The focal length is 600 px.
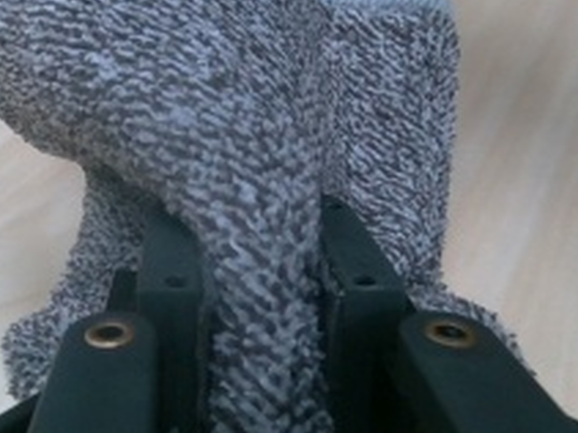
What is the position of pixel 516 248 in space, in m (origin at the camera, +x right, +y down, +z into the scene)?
(0.087, 0.012, 0.249)

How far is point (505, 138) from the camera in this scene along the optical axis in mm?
284

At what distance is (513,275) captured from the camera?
0.241m

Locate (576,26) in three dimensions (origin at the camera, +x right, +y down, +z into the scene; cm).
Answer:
(15.5, -10.4, 35.1)

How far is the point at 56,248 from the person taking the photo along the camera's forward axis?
197 millimetres

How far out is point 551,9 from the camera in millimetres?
356

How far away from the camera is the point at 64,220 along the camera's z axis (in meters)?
0.203

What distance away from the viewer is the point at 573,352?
22.8 centimetres

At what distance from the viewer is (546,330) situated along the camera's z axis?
0.754 ft

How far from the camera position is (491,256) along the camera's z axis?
24.3cm

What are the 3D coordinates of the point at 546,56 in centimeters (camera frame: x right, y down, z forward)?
(13.0, -8.3, 32.9)

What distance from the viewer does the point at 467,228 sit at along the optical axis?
0.248m
